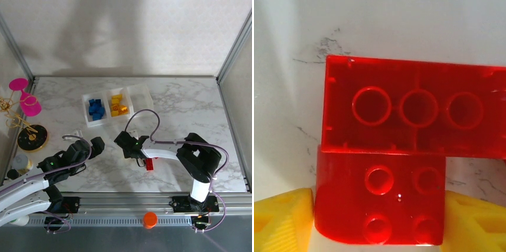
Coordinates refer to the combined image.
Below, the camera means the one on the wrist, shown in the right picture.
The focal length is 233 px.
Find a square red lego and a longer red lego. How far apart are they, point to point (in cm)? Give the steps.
Square red lego: at (379, 195), depth ≈ 7.6 cm
Longer red lego: at (417, 107), depth ≈ 7.5 cm
Offset across the image ≈ 3.1 cm
Depth offset = 7.6 − 7.5 = 0.1 cm
Straight-line distance = √(offset across the image² + depth offset²) = √(3.1² + 0.1²) = 3.1 cm
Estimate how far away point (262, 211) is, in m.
0.071
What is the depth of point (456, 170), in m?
0.100
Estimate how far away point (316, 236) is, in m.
0.096
